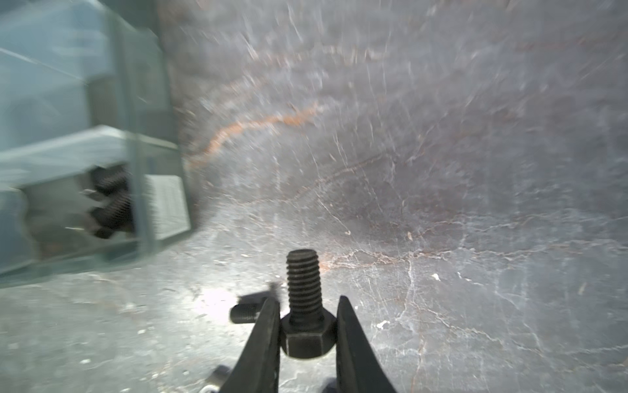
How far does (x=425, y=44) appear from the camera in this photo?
0.145 metres

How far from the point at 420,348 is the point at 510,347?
55 millimetres

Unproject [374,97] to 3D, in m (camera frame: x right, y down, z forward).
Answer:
(0.044, -0.057, 0.149)

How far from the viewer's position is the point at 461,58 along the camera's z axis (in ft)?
0.468

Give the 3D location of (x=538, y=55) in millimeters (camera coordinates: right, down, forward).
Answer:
(144, -78, 137)

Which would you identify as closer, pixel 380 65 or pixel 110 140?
pixel 110 140

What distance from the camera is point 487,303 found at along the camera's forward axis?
14.3cm

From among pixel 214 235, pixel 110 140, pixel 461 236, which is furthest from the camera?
pixel 214 235

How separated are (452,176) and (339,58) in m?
0.106

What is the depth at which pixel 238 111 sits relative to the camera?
0.161 meters

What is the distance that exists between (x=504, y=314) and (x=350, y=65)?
0.600ft

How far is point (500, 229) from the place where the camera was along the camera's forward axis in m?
0.141

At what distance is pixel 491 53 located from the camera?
14.0 centimetres

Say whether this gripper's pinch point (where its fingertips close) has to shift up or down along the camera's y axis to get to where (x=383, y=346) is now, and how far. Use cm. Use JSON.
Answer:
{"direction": "down", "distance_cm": 5.1}

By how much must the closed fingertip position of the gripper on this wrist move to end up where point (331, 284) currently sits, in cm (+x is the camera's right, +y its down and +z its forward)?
(1.7, 1.3, 6.0)

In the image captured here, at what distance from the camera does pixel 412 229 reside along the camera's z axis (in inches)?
5.81

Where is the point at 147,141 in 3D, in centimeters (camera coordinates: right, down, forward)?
(-9.3, -2.5, 12.7)

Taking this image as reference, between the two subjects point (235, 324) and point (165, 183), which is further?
point (235, 324)

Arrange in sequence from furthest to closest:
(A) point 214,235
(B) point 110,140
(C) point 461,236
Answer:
(A) point 214,235
(C) point 461,236
(B) point 110,140

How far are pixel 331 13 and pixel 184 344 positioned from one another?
9.88 inches

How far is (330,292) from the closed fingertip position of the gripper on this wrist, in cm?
6.5

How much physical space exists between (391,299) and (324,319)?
0.299 feet

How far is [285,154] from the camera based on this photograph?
0.515 ft

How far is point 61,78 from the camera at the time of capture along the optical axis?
0.161m

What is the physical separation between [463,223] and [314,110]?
122 mm

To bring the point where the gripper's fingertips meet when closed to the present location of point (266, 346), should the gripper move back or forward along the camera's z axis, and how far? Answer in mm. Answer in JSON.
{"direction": "back", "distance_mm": 32}
